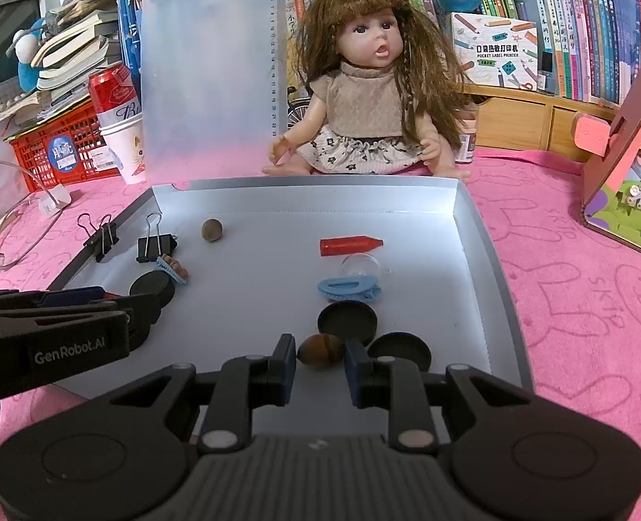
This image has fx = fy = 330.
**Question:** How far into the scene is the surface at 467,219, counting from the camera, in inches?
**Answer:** approx. 9 in

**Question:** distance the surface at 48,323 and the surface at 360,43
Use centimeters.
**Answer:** approx. 33 cm

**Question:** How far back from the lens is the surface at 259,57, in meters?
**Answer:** approx. 0.34 m

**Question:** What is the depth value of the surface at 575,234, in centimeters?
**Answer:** approx. 24 cm

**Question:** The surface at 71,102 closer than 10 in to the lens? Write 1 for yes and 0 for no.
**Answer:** 0

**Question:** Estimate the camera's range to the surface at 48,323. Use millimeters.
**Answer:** approx. 91 mm

